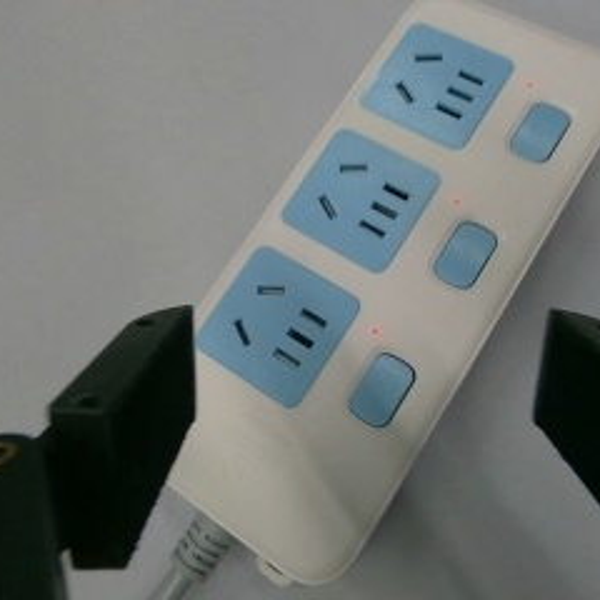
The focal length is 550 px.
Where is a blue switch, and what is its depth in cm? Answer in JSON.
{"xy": [388, 381], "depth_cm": 13.7}
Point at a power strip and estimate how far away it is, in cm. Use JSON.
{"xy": [346, 313], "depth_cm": 14.3}
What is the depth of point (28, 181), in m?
0.207
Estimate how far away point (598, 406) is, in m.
0.081
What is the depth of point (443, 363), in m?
0.137
